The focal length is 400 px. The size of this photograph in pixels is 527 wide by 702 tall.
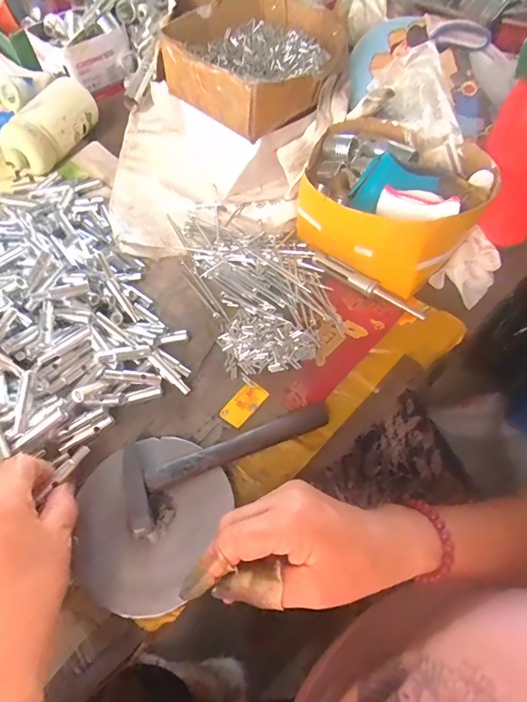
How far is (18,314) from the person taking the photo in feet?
1.175

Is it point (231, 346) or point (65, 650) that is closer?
point (65, 650)

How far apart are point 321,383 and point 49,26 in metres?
0.717

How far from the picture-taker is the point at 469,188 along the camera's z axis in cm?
37.6

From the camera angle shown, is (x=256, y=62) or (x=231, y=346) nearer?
(x=231, y=346)

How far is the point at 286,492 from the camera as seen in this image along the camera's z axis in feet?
0.936

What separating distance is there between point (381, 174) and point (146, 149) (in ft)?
1.205

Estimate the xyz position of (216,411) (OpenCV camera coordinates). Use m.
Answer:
(-0.044, 0.056, 0.370)

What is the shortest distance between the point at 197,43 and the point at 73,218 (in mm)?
261

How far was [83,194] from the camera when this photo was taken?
21.15 inches

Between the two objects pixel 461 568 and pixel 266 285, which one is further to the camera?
pixel 266 285

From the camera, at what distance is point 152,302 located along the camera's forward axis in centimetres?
43.8

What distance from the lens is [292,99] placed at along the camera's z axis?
42.6 centimetres

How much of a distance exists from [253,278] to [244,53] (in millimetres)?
297

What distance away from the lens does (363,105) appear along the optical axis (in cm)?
43.7

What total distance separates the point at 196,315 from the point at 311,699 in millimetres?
394

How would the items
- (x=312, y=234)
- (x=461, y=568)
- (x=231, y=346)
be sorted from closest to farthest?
(x=461, y=568)
(x=231, y=346)
(x=312, y=234)

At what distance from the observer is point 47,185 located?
535 mm

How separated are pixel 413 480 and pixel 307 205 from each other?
33.3 centimetres

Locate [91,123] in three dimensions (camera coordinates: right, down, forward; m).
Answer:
(-0.250, -0.331, 0.582)

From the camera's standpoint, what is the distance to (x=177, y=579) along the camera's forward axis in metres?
0.292

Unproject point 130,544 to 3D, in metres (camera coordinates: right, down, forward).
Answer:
(-0.099, 0.145, 0.300)

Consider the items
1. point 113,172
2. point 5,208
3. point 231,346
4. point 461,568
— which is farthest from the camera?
point 113,172
